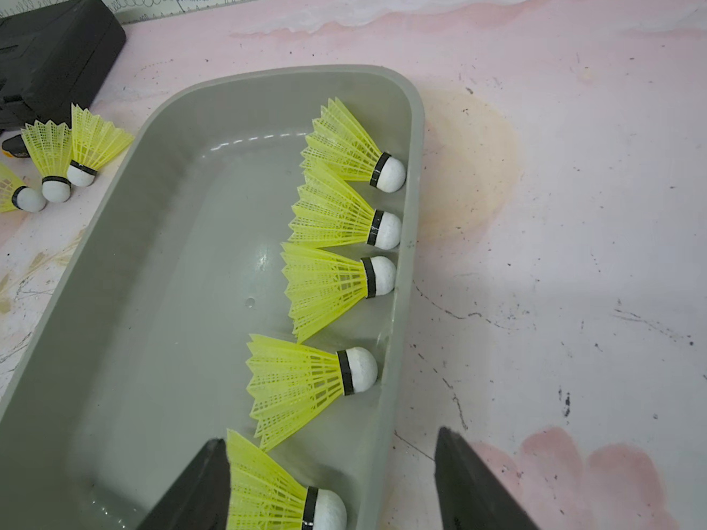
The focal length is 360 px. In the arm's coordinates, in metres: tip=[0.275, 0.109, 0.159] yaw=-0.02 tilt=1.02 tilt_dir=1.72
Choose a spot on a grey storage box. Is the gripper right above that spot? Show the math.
Grey storage box: at (154, 326)
Going straight down, the gripper lands at: (377, 465)
Offset right in the picture ≈ -0.194 m
Offset up in the picture ≈ 0.098 m
Picture right, in the arm's axes = (cos(yaw), sin(yaw)) = (cos(-0.02), sin(-0.02)) = (1.000, -0.020)
Picture up, in the arm's axes = (-sin(yaw), cos(yaw)) = (0.020, 1.000)
Move = offset right × picture right + offset up × picture up = -0.194 × (1.000, -0.020) + 0.098 × (0.020, 1.000) = (-0.192, 0.102) m
New position = tip + move = (0.275, 0.109) + (-0.192, 0.102) = (0.083, 0.211) m
Length of the move = √((-0.192)² + 0.102²) = 0.217 m
Lined up (within 0.02 m)? 0.217 ≥ 0.02, so no
